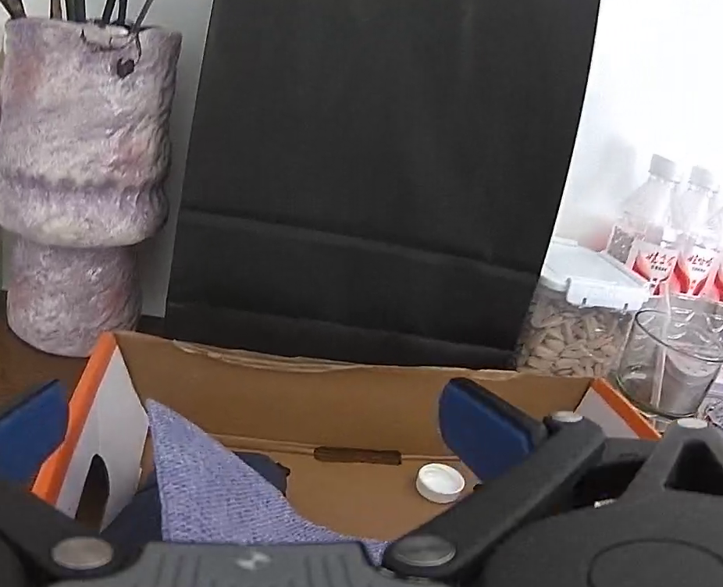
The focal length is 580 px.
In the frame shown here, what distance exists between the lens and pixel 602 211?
1.726 feet

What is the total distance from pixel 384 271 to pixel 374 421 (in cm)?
10.1

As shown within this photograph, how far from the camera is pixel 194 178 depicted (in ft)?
1.152

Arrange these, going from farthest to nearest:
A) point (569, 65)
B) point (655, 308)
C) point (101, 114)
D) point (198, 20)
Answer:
point (655, 308) > point (198, 20) > point (569, 65) > point (101, 114)

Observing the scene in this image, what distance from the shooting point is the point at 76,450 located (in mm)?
224

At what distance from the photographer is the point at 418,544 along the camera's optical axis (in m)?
0.066

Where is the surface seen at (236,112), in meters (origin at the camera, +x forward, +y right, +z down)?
(0.341, -0.075, -0.112)

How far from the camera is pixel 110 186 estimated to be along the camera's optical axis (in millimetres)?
342

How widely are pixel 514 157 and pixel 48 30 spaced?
0.307 metres

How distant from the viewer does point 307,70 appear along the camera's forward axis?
0.340 m

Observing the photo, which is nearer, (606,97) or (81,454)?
(81,454)

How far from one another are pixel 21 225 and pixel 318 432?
235 millimetres

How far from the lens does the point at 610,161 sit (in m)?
0.507

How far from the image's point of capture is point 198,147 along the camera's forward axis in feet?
1.129

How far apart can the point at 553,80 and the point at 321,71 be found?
6.01 inches

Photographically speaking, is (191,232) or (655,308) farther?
(655,308)

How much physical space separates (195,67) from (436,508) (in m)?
0.356

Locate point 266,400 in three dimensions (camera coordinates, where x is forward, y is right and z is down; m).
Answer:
(0.343, -0.055, 0.065)

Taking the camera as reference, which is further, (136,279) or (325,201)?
(136,279)

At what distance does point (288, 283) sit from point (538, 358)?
20.4 centimetres

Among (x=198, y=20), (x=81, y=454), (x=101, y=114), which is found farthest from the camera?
(x=198, y=20)

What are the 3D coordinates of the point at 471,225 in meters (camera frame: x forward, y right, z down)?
(0.387, 0.075, -0.045)

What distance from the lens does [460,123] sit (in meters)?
0.362
